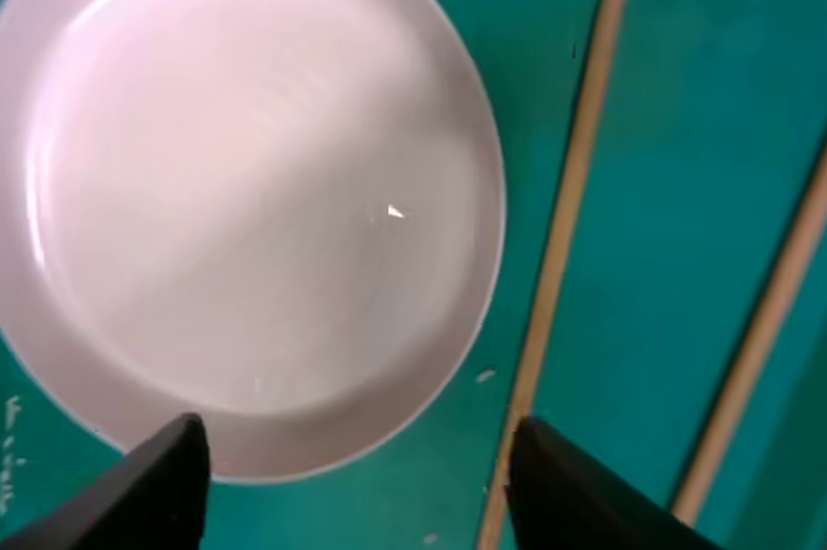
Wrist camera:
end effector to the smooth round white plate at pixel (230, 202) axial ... 10.6 cm
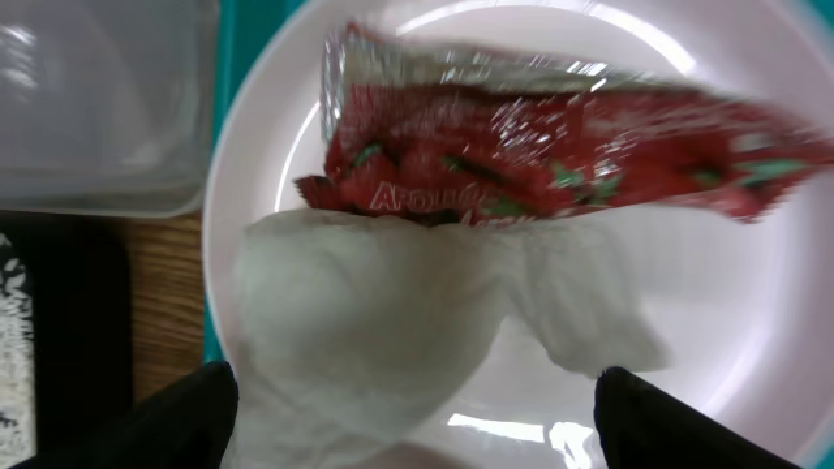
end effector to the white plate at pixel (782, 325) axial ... 2.8 cm
